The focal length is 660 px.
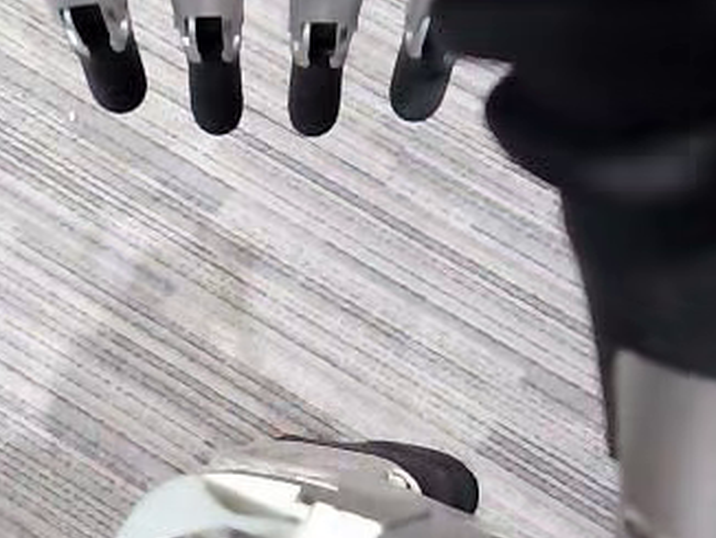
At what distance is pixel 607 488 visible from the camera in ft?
2.01

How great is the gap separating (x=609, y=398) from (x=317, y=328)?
529mm

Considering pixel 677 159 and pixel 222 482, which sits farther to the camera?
pixel 222 482

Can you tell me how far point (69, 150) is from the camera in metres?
0.60

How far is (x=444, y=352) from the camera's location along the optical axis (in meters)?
0.61

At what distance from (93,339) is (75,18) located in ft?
1.59

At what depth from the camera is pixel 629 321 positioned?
6.9 centimetres

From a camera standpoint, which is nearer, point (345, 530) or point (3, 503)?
point (345, 530)

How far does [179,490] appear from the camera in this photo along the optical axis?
16.9cm

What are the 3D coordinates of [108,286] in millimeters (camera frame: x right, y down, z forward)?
(-227, 16, 584)

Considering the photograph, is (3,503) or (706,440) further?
(3,503)

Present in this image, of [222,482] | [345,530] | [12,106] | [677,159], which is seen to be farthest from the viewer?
[12,106]

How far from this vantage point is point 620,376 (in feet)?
0.24

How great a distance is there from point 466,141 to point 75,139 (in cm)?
36.6

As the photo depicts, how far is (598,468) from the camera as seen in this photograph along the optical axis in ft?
2.01

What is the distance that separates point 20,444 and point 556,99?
1.999 ft

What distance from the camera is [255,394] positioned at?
58.7 cm

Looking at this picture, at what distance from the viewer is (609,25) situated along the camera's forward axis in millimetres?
57

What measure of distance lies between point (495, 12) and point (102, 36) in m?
0.11

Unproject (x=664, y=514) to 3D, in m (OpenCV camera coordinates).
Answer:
(0.034, 0.028, 0.078)

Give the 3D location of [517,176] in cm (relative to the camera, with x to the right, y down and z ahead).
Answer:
(14.7, -8.6, 64.3)

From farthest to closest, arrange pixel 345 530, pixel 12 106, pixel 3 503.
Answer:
pixel 12 106 → pixel 3 503 → pixel 345 530

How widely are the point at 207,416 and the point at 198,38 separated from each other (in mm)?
469
